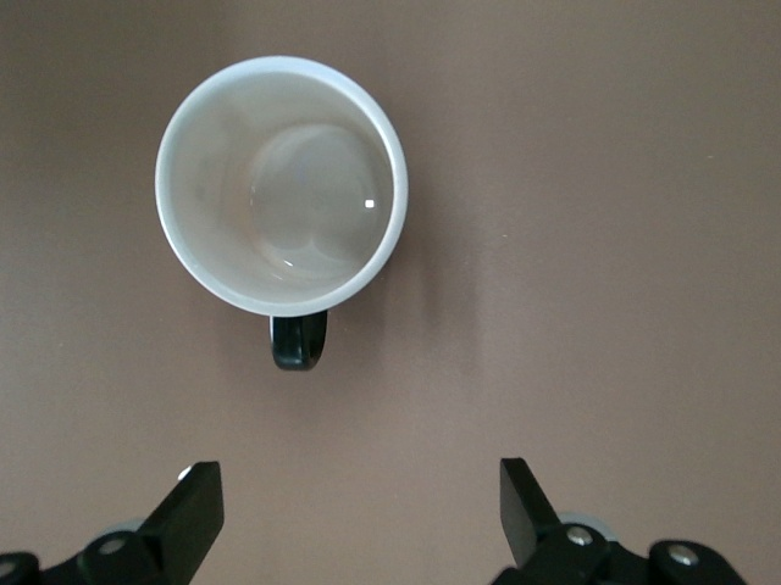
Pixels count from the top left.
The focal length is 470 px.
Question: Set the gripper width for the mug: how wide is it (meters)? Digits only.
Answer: 0.10

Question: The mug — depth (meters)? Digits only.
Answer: 0.26

